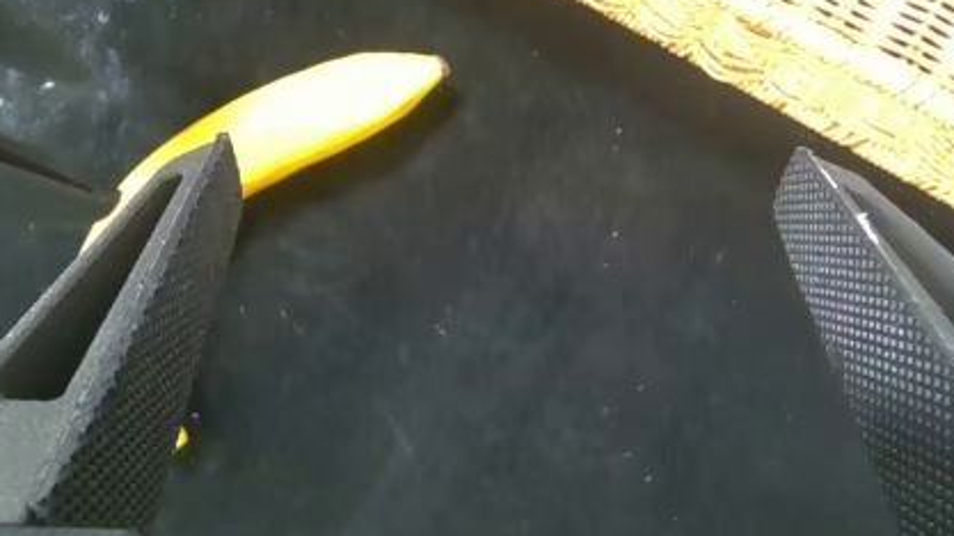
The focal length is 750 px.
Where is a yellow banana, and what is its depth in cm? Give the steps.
Location: (291, 122)
Edge pixels: (236, 99), (275, 179)
Size in pixels = sqrt((275 - 236)^2 + (179 - 99)^2) = 89 px
Real size: about 3.5 cm
Depth = focal length * real size / size in pixels = 750 * 3.5 / 89 = 29.5 cm
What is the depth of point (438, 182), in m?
0.298
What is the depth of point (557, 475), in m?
0.278
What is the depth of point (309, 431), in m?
0.292
